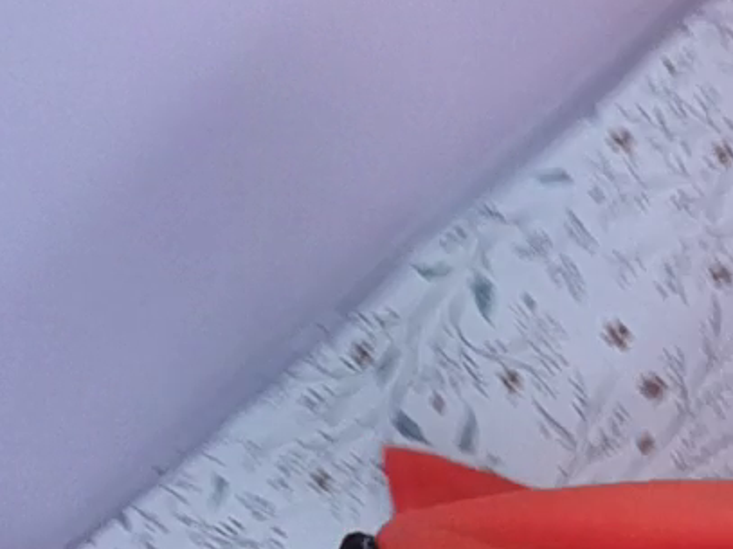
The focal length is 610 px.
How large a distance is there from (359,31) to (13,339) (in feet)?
0.950

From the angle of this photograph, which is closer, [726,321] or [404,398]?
[726,321]

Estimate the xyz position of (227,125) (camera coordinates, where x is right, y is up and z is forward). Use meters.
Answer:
(-0.080, 0.085, 0.338)

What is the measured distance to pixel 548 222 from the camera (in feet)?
1.249

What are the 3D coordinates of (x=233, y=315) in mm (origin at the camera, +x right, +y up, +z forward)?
(-96, -30, 437)

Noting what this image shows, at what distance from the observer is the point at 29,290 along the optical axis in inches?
13.23

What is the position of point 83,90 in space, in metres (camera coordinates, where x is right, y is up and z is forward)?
(-0.145, 0.092, 0.281)

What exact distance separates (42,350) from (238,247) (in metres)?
0.151

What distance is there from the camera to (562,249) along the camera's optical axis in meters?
0.368

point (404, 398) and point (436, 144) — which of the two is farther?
point (436, 144)

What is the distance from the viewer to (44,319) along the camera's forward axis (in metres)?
0.354

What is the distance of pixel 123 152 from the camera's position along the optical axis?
1.032 feet

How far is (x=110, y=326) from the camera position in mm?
385

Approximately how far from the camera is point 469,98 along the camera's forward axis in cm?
41.4

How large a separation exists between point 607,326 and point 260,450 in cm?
24.2

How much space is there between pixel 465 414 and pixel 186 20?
0.268 m

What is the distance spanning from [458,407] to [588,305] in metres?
0.098

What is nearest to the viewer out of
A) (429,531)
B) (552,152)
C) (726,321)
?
(429,531)

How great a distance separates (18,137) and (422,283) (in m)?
0.263

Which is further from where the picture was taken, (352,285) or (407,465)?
(352,285)

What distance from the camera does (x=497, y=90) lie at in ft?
1.386

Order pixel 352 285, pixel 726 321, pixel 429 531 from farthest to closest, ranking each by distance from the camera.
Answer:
pixel 352 285
pixel 726 321
pixel 429 531

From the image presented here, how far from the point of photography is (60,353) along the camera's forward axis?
378 mm
